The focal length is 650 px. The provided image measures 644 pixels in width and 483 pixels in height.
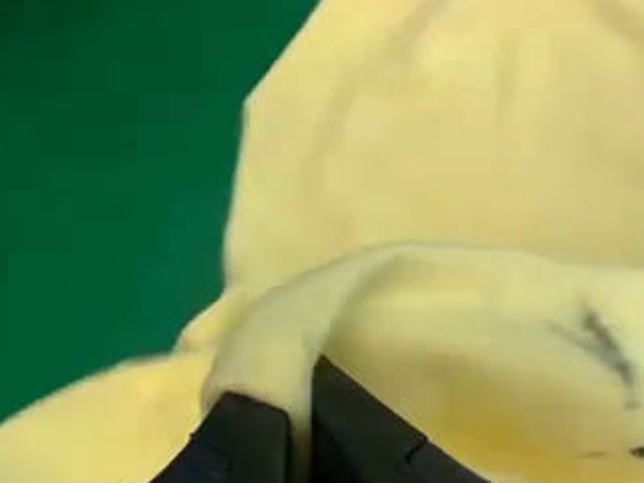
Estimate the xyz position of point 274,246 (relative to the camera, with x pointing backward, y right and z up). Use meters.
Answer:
(-0.225, -0.017, -0.002)

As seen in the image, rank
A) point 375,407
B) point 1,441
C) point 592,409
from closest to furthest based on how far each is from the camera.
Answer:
point 375,407 → point 592,409 → point 1,441

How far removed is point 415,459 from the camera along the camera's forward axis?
0.228 feet

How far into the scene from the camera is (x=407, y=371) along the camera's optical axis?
0.367 ft

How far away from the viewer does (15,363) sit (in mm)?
226

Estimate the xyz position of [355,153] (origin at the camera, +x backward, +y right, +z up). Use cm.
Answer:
(-23.5, 1.0, 3.0)

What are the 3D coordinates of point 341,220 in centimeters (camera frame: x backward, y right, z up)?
(-22.6, 0.5, 0.7)

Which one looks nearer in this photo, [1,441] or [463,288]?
[463,288]

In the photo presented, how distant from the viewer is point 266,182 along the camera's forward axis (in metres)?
0.236

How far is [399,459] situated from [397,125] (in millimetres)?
179

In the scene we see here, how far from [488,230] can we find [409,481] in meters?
0.159

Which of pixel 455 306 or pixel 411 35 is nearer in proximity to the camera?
pixel 455 306

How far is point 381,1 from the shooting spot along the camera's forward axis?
254mm

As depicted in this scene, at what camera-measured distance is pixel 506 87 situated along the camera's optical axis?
9.14 inches

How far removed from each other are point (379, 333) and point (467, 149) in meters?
0.130

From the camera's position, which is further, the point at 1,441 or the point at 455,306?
the point at 1,441

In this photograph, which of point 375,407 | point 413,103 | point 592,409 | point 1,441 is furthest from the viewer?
point 413,103

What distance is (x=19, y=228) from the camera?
9.69 inches

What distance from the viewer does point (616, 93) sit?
0.221 meters

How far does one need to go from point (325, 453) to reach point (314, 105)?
18.3 centimetres

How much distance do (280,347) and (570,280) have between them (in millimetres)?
69

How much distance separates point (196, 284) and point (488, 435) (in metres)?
0.136

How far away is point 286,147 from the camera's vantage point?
240 mm
